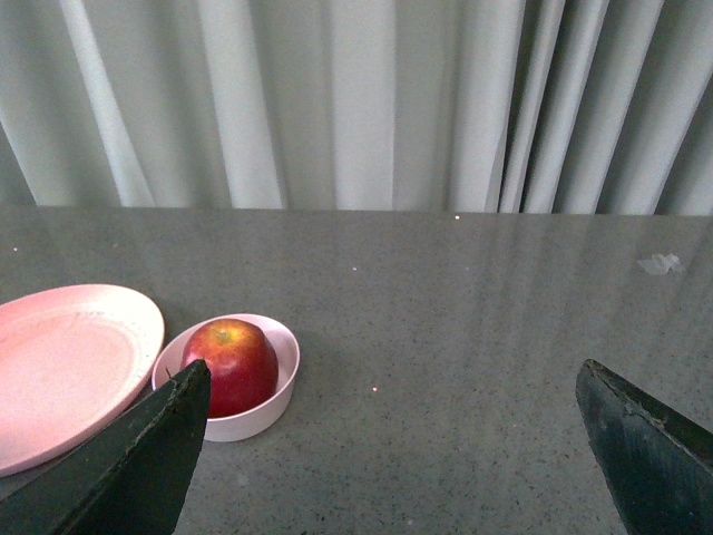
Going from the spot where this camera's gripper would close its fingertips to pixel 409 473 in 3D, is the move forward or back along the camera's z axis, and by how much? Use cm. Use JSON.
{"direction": "forward", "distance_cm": 23.5}

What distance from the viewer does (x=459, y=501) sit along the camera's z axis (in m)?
0.317

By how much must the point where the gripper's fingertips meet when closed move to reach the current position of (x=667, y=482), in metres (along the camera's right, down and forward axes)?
(0.045, 0.013, -0.026)

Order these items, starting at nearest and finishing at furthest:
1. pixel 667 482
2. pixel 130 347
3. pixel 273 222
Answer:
pixel 667 482, pixel 130 347, pixel 273 222

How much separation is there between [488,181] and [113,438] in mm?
650

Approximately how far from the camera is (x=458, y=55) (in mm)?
591

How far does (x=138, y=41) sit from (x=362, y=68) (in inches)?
12.13

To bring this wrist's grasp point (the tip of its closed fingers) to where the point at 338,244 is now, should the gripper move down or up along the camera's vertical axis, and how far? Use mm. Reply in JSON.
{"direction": "up", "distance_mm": 62}

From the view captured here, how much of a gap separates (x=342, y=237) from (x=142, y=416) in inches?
22.73

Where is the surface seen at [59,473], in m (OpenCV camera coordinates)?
(-0.045, 0.030, 0.066)

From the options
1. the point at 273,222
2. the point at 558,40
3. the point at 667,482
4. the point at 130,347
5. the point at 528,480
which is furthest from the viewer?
the point at 273,222

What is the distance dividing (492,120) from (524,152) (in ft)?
0.228

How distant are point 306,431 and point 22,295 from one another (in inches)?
16.11

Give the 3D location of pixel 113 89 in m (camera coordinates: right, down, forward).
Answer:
(-0.342, -0.256, 0.616)

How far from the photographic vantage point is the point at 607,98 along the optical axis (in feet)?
1.926

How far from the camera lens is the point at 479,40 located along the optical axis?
56.1 centimetres

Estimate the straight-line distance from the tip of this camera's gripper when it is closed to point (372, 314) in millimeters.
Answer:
397

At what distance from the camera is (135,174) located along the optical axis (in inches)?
28.06

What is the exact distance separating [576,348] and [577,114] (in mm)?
348

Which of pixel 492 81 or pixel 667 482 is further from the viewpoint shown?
pixel 492 81

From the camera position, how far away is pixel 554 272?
0.572 m

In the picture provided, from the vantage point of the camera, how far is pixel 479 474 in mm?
335

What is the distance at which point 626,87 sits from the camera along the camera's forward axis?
0.572 metres

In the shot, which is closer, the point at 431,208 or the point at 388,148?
the point at 388,148

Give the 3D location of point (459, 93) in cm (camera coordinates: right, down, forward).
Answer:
(14.3, -25.0, 61.6)

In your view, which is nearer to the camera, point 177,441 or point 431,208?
point 177,441

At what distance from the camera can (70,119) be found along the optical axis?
69.7 centimetres
